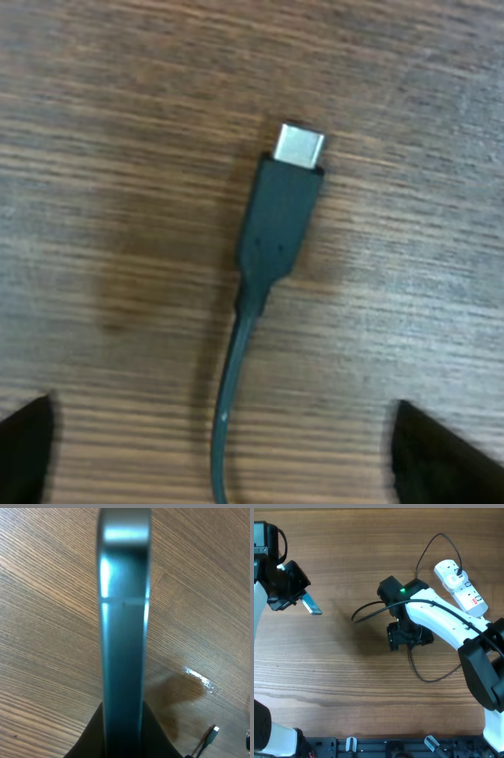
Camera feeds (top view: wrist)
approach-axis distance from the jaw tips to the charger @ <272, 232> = 0.4 in.
